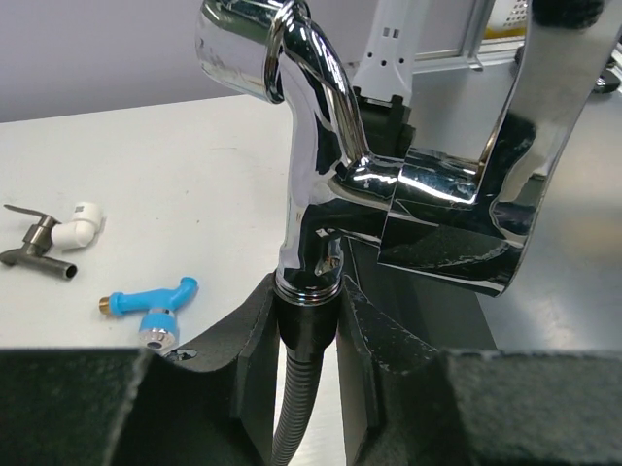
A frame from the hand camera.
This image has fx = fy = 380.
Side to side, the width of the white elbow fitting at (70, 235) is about 4 centimeters.
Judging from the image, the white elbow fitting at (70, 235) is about 7 centimeters long.
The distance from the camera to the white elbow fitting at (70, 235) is 48 centimeters.
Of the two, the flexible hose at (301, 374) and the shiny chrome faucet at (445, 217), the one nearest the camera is the shiny chrome faucet.
